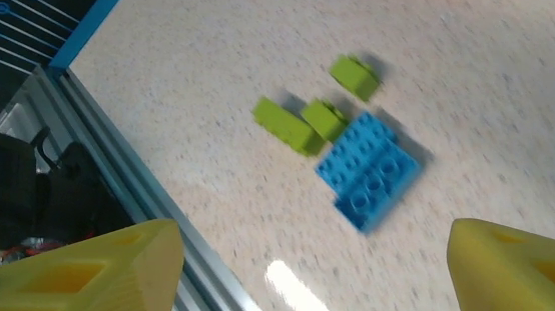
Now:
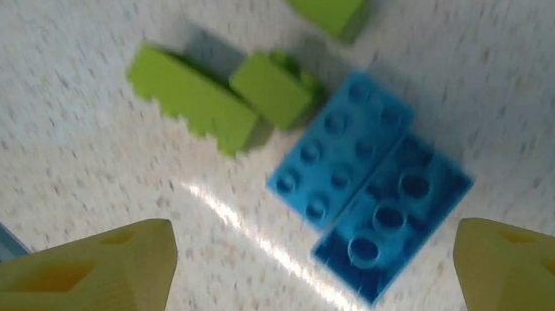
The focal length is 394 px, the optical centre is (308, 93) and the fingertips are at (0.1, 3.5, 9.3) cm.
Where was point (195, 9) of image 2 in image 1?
[290, 85]
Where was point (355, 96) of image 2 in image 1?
[361, 122]
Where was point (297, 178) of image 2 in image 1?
[329, 165]
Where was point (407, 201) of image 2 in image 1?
[382, 175]
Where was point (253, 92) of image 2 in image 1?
[311, 118]
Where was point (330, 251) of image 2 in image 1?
[341, 202]
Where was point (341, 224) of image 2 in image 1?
[348, 188]
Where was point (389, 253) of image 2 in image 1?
[371, 203]
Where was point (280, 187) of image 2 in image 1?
[320, 170]
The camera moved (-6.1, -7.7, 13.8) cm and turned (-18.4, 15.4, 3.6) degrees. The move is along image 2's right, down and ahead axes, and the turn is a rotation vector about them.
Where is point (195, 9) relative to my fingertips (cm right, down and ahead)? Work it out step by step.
Match in image 1: (290, 85)
Lens distortion: small
Corrected for the turn = (290, 85) rotated by (18.4, -15.4, -3.6) degrees = (169, -47)
Shift in y = -47 − 9 = -56 px
Pixels from centre = -47 − 93 = -140 px
Depth = (focal length × move down − pixels from centre × move ahead) / shift = (394 × (-7.7) − (-140) × 13.8) / (-56) = (-3033.8 − (-1932)) / (-56) = -1101.8 / (-56) = 19.7 cm
Right of the camera = (x − centre x) × depth / focal length = (195 − 308) × 19.7 / 394 = -5.6 cm
Down from the camera = (y − centre y) × depth / focal length = (9 − 93) × 19.7 / 394 = -4.2 cm
Offset = (right, down, depth) − fingertips = (-5.6, -4.2, 19.7) − (0.1, 3.5, 9.3) = (-5.7, -7.7, 10.4) cm
If I closed now, would that point be between the fingertips? no
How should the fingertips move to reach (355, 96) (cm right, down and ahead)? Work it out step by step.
Match in image 1: (361, 122)
Lens distortion: small
Corrected for the turn = (361, 122) rotated by (18.4, -15.4, -3.6) degrees = (251, -7)
Shift in x = 251 − 355 = -104 px
Pixels from centre = 251 − 308 = -57 px
Depth = (focal length × move right − pixels from centre × move ahead) / shift = (394 × (-6.1) − (-57) × 13.8) / (-104) = (-2403.4 − (-786.6)) / (-104) = -1616.8 / (-104) = 15.5 cm
Right of the camera = (x − centre x) × depth / focal length = (355 − 308) × 15.5 / 394 = 1.8 cm
Down from the camera = (y − centre y) × depth / focal length = (96 − 93) × 15.5 / 394 = 0.1 cm
Offset = (right, down, depth) − fingertips = (1.8, 0.1, 15.5) − (0.1, 3.5, 9.3) = (1.7, -3.4, 6.2) cm
If I closed now, would that point be between the fingertips? no
